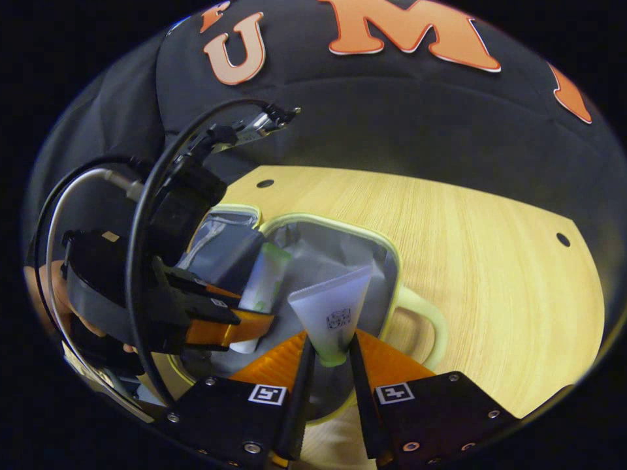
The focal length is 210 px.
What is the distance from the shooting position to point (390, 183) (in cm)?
49.3

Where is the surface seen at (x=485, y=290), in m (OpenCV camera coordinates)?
(0.261, 0.095, 0.231)

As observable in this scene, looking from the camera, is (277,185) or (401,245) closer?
(401,245)

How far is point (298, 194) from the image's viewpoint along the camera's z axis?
51.7 cm

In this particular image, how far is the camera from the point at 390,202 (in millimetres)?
434

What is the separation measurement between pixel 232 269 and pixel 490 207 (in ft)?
1.833

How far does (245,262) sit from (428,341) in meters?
0.275

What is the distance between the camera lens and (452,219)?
1.188 feet

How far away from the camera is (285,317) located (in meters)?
0.259

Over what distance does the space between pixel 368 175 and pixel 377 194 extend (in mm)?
110

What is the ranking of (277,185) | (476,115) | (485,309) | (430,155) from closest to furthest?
(485,309)
(476,115)
(430,155)
(277,185)

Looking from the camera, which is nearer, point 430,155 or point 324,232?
point 324,232

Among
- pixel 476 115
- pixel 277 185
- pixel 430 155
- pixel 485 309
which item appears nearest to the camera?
pixel 485 309

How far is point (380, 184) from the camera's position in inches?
19.52

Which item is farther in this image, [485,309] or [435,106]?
[435,106]

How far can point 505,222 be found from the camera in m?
0.323

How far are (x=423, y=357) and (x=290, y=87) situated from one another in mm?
659

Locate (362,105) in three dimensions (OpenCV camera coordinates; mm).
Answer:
(104, -338, 386)

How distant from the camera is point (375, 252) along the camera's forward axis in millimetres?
287

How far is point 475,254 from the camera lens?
0.936 feet

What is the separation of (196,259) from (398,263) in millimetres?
321

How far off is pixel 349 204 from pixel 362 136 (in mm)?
208

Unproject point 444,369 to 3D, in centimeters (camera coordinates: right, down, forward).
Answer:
(15.3, 18.3, 16.4)
